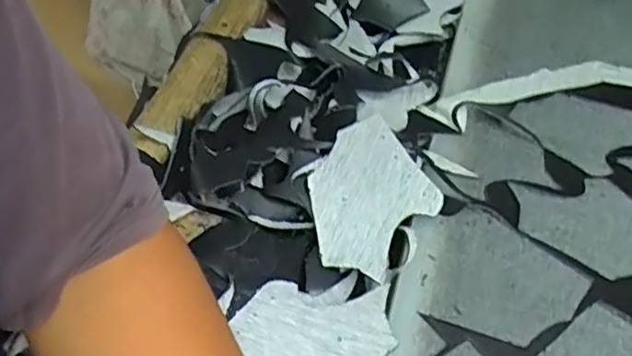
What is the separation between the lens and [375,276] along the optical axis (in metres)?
0.451

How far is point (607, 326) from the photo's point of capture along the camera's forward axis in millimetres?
443

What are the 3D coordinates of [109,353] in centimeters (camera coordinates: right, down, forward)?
(-10.0, 8.5, 30.3)

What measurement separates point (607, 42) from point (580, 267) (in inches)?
13.76

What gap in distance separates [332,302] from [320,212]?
0.071 m

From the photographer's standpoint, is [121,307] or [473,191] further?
[473,191]

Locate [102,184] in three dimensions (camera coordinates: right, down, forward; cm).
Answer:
(-10.6, 0.3, 31.0)

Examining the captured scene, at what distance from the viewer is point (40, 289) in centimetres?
30.2

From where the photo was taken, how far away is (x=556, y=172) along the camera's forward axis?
535 mm

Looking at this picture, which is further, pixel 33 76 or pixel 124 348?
pixel 124 348

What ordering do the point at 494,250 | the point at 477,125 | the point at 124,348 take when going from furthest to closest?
the point at 477,125 > the point at 494,250 > the point at 124,348

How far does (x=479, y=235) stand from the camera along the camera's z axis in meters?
0.486

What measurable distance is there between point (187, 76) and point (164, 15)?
3.409 feet

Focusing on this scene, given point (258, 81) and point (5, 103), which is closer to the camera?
point (5, 103)

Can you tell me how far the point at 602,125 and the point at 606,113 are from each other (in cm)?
2.3

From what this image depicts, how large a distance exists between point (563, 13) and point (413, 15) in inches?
7.43

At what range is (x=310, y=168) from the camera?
50.0 centimetres

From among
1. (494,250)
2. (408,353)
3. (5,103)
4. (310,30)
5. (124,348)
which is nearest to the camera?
(5,103)

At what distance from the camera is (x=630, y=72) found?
0.637 m

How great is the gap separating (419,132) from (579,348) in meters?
0.217

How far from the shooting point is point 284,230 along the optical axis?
495mm

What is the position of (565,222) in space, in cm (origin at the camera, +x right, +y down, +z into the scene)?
(19.9, 3.6, 49.8)

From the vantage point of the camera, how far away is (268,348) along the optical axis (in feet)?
1.365
